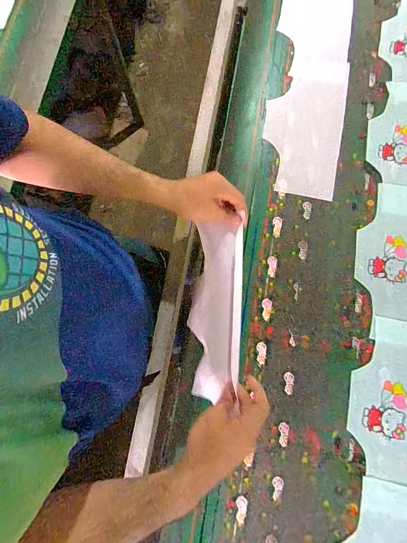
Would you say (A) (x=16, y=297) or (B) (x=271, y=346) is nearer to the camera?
(A) (x=16, y=297)

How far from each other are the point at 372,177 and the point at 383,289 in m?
0.22

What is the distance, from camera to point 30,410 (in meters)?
0.23

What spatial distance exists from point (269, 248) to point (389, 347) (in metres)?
0.26

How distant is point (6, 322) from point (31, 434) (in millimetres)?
92

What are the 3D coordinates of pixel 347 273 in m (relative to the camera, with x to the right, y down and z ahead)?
(0.262, -0.003, 0.543)

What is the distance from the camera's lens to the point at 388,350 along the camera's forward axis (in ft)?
1.73

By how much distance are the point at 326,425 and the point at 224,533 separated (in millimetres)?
226

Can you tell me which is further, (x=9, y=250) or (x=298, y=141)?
(x=298, y=141)

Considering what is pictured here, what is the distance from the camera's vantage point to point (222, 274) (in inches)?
20.23

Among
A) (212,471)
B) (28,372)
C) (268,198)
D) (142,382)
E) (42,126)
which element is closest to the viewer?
(28,372)

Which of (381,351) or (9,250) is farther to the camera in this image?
(381,351)

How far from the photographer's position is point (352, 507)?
0.51 metres

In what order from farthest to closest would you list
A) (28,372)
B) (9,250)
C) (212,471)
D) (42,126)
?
(212,471) > (42,126) > (28,372) > (9,250)

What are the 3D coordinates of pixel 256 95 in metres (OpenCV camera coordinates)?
(0.114, -0.389, 0.586)

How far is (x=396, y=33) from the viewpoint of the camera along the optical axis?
0.59 metres

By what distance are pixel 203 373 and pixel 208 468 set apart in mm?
141

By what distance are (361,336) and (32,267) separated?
0.53 m

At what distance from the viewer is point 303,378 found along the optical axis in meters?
0.52

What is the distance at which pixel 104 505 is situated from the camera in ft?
1.25

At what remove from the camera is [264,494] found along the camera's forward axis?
0.50 m

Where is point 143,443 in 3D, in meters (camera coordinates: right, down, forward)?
(-0.096, 0.262, 0.483)

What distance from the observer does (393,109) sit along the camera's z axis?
0.58m
